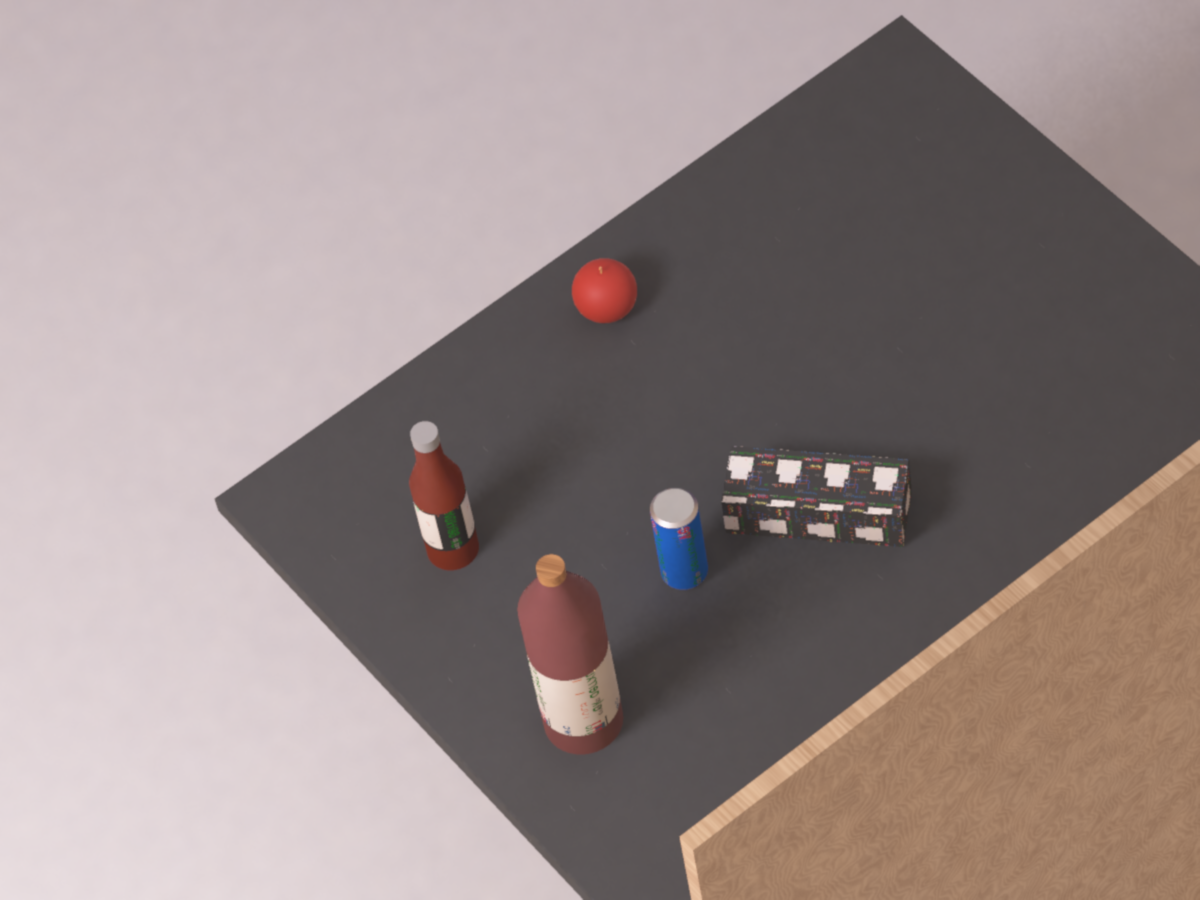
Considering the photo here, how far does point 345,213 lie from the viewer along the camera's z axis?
587.1cm

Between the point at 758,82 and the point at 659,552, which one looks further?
the point at 758,82

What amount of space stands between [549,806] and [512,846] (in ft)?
2.453

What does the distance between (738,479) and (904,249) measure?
0.412 meters

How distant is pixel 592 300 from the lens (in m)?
4.839

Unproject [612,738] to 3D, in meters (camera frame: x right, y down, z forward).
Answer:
(0.014, 0.315, 4.561)

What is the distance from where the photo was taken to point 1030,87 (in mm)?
5866

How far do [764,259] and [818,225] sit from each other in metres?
0.079

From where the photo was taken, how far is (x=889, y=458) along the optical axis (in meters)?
4.659

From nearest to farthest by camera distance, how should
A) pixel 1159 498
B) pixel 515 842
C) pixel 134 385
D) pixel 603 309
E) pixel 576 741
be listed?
pixel 1159 498 → pixel 576 741 → pixel 603 309 → pixel 515 842 → pixel 134 385

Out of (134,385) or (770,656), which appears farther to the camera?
(134,385)

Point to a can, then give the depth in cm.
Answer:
(679, 538), 457.7 cm

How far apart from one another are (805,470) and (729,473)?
0.085m

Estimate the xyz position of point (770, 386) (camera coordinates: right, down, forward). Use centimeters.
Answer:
(19.7, -7.3, 481.2)

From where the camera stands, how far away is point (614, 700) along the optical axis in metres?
4.521

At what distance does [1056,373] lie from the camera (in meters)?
4.779

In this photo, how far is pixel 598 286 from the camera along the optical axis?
190.39 inches

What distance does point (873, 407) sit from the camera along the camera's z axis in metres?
4.780
